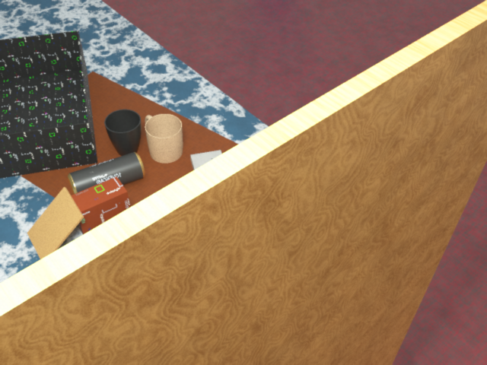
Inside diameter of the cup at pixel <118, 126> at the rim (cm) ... 6.5
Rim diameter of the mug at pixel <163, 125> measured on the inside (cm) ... 6.8
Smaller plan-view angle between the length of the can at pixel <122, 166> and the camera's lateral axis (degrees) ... 28
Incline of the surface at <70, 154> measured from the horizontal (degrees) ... 90
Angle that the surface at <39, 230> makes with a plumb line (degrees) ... 50
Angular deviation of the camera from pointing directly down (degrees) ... 43
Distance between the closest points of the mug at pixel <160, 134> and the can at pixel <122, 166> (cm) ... 3.3
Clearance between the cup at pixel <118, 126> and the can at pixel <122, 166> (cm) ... 2.1
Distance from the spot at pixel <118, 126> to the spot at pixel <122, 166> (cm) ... 12.4
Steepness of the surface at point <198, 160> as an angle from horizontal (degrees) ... 0
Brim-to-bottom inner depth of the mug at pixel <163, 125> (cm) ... 6.7
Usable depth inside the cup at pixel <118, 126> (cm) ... 7.4
